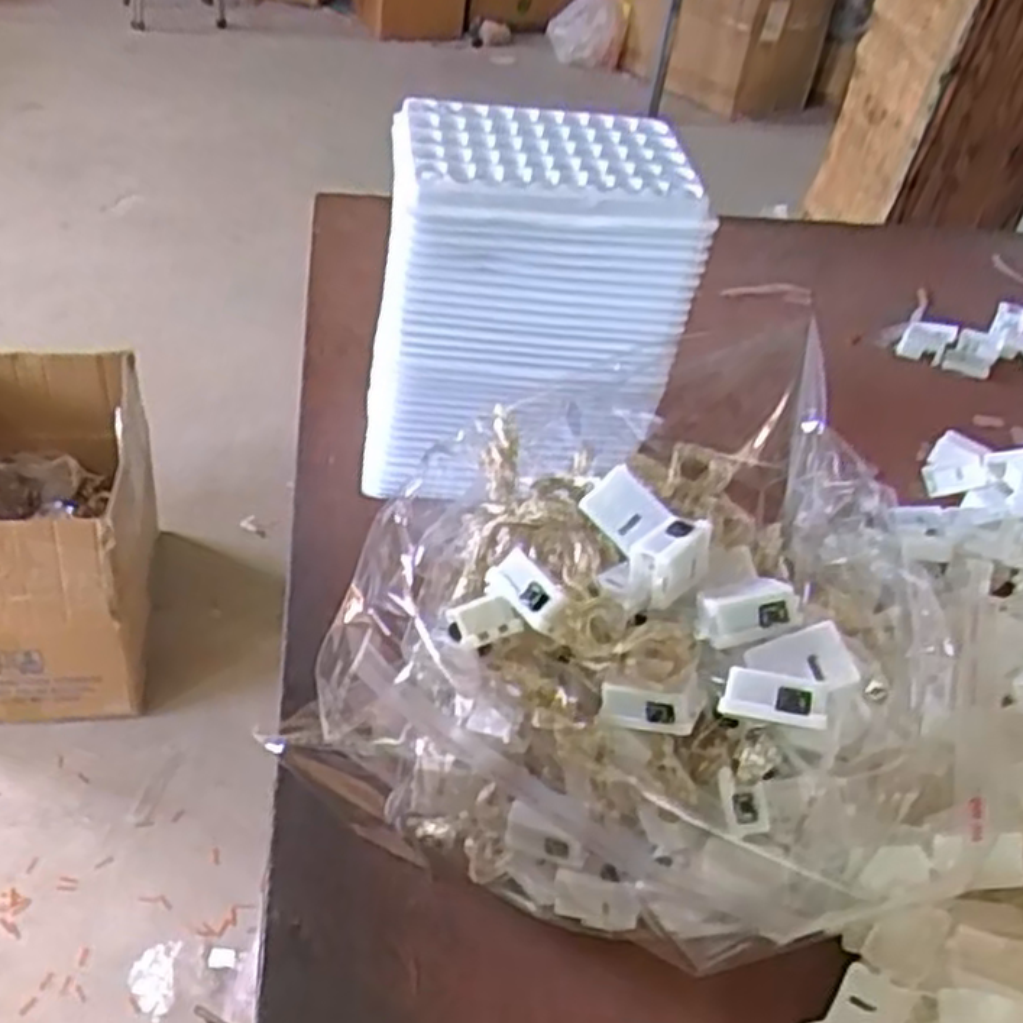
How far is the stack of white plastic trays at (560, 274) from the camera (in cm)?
47.3
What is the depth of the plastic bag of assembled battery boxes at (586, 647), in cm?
35.0
